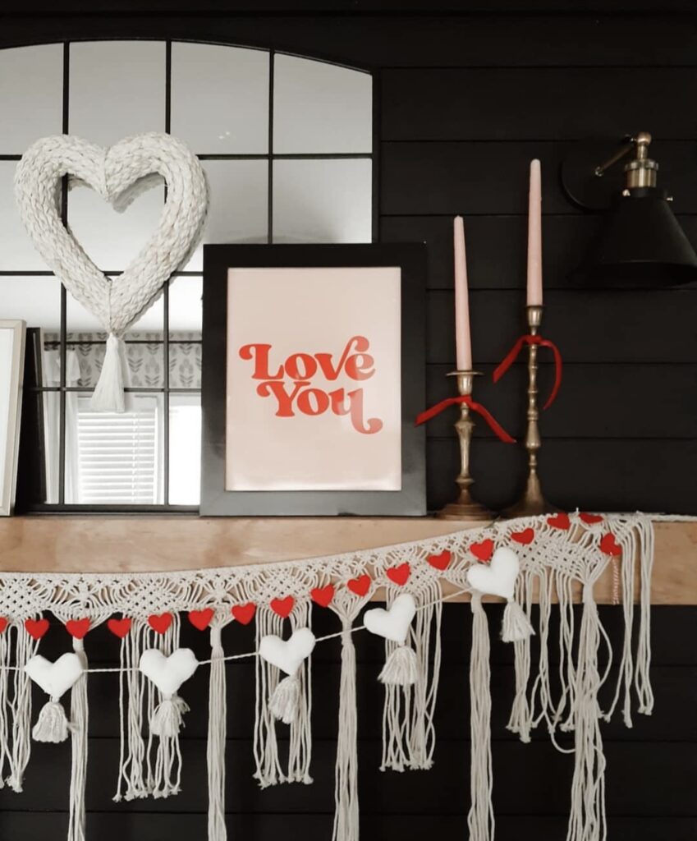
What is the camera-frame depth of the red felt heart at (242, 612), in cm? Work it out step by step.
Opposite edges: (231, 612), (255, 612)
True size across the view: about 3.9 cm
Apparent size = 255 - 231 = 24 px
Focal length: about 700 px
Depth = focal length * true size / apparent size = 700 * 3.9 / 24 = 113.8 cm
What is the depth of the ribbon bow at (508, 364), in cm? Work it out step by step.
Opposite edges: (496, 366), (556, 399)
True size across the view: about 11.7 cm
Apparent size = sqrt((556 - 496)^2 + (399 - 366)^2) = 68 px
Depth = focal length * true size / apparent size = 700 * 11.7 / 68 = 120.4 cm
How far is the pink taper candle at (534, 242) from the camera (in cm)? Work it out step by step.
Opposite edges: (535, 159), (534, 306)
True size across the view: about 25.1 cm
Apparent size = sqrt((535 - 534)^2 + (306 - 159)^2) = 147 px
Depth = focal length * true size / apparent size = 700 * 25.1 / 147 = 119.5 cm
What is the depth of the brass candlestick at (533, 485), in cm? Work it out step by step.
Opposite edges: (541, 307), (518, 517)
True size across the view: about 36.3 cm
Apparent size = sqrt((541 - 518)^2 + (517 - 307)^2) = 211 px
Depth = focal length * true size / apparent size = 700 * 36.3 / 211 = 120.4 cm
